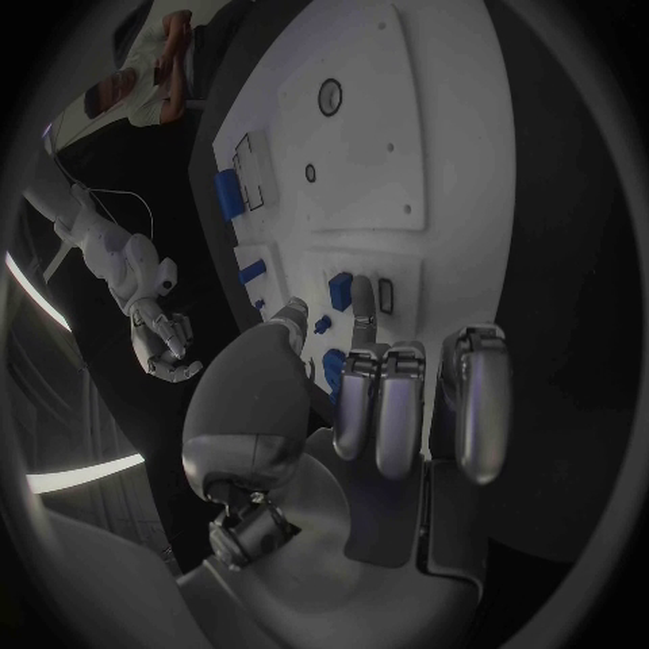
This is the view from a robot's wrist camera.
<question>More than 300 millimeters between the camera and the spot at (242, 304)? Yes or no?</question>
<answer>yes</answer>
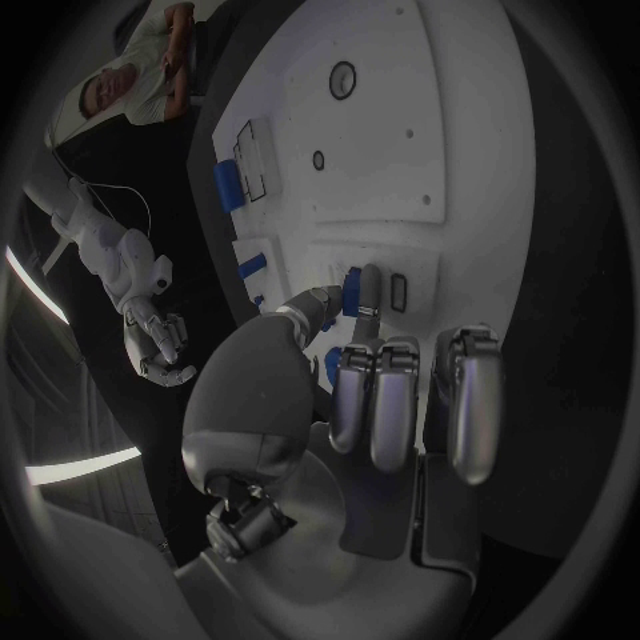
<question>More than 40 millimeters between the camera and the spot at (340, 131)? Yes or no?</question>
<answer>yes</answer>
